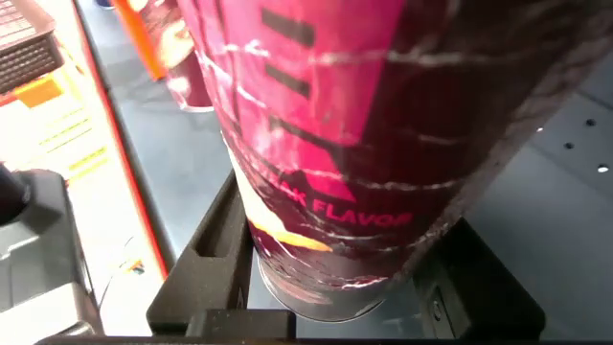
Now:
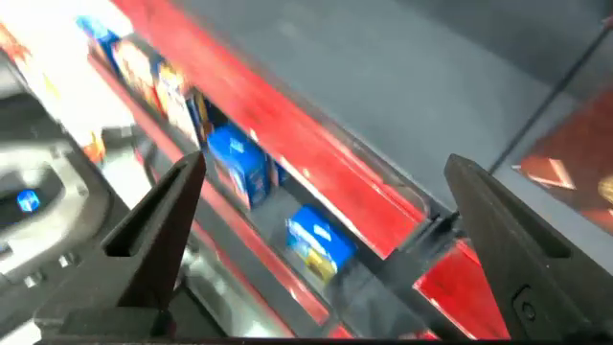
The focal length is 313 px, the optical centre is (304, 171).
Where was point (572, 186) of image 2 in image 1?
out of view
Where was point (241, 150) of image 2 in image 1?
out of view
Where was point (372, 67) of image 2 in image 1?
out of view
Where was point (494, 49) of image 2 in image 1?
out of view
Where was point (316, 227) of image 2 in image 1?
out of view
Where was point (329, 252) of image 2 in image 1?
out of view
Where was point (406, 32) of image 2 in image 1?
out of view
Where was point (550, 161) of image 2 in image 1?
out of view
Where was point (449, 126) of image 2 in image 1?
out of view
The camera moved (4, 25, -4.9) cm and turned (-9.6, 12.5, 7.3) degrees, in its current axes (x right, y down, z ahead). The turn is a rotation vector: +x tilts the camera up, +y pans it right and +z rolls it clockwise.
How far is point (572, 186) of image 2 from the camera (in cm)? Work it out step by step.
Match in image 1: out of view, so can't triangulate
Depth ≈ 14.8 cm
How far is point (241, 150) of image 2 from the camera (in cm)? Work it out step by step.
Match in image 1: out of view, so can't triangulate
Depth ≈ 49.2 cm
